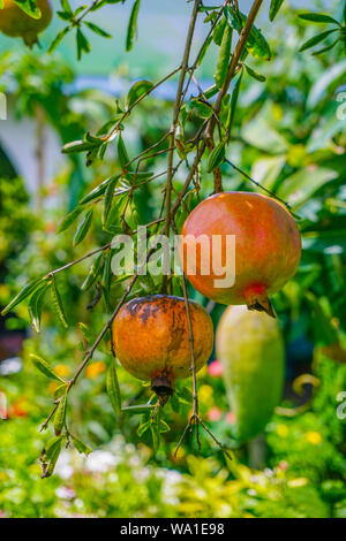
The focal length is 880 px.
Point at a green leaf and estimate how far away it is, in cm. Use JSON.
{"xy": [233, 103], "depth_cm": 70.8}
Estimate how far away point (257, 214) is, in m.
0.59
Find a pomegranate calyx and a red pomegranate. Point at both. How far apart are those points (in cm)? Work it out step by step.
Pomegranate calyx: pixel (258, 299), depth ≈ 59.6 cm
Red pomegranate: pixel (250, 251), depth ≈ 58.9 cm
Gap in the image plane ≈ 3.3 cm
Depth gap = 59.6 − 58.9 = 0.7 cm
Straight-line distance = √(gap in the image plane² + depth gap²) = √(3.3² + 0.7²) = 3.4 cm
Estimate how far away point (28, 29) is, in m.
0.79
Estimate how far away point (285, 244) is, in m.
0.60
